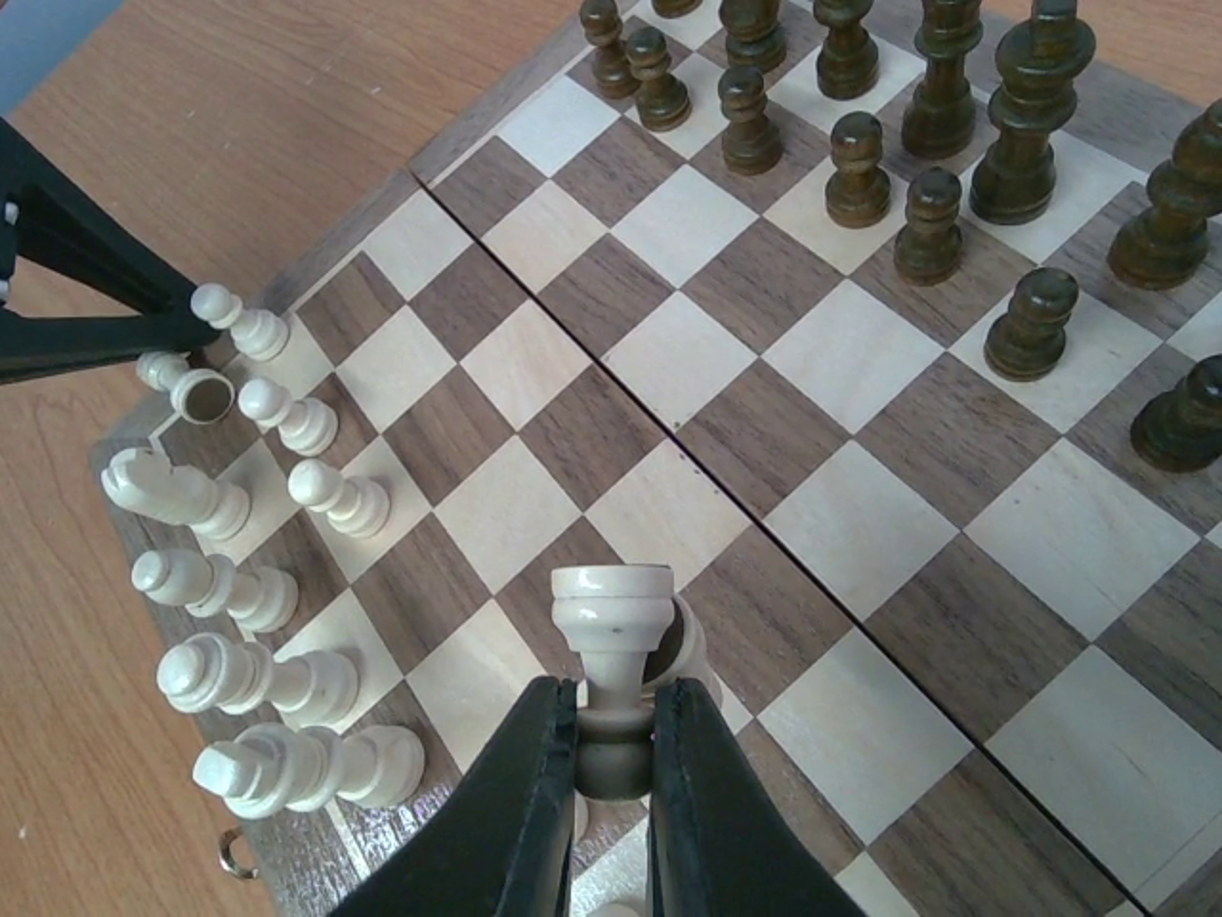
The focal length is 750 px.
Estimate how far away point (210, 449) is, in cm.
23.0
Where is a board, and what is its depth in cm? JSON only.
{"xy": [596, 348], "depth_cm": 19.9}
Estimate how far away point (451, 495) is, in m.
0.196
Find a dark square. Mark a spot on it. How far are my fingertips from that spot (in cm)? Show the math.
Where the fingertips would meet: at (621, 710), depth ≈ 9.6 cm
Dark square: at (957, 438), depth ≈ 16.2 cm
Forward = object depth - fingertip depth = 16.2 - 9.6 = 6.6 cm
Right of the fingertips ≈ 7.4 cm
Down from the fingertips ≈ -3.6 cm
Straight-line distance = sqrt(forward^2 + right^2 + down^2) = sqrt(6.6^2 + 7.4^2 + (-3.6)^2) = 10.5 cm
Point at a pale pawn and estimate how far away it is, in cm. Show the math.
Position in the image: (308, 425)
Edges: (240, 392), (332, 438)
Span in the image = sqrt((332 - 240)^2 + (438 - 392)^2) = 103 px
Actual span ≈ 2.8 cm
Depth = focal length * actual span / span in the image = 750 * 2.8 / 103 = 20.4 cm
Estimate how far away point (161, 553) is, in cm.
16.7
